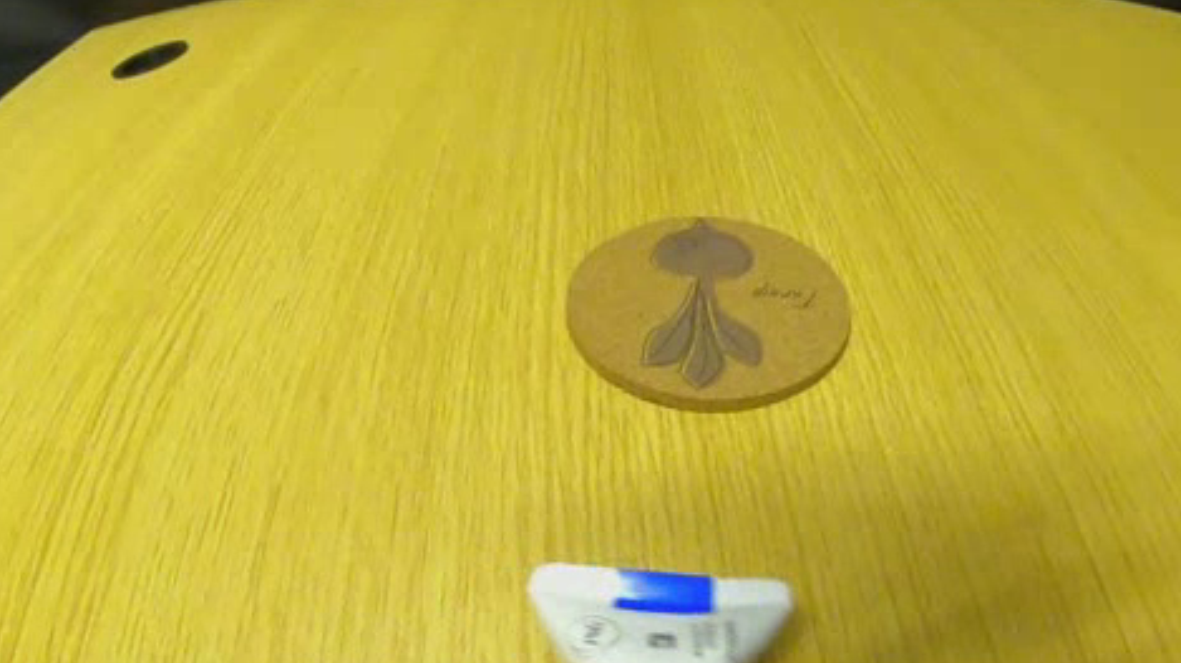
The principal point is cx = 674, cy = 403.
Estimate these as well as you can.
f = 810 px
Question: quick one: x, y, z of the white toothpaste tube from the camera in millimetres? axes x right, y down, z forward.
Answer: (-4, 51, 152)

